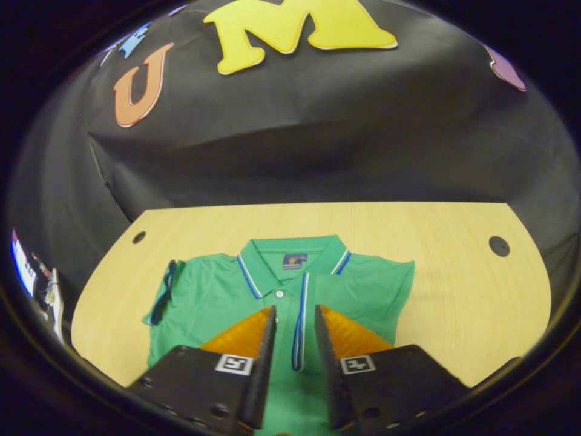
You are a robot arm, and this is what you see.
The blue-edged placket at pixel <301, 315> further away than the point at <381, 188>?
No
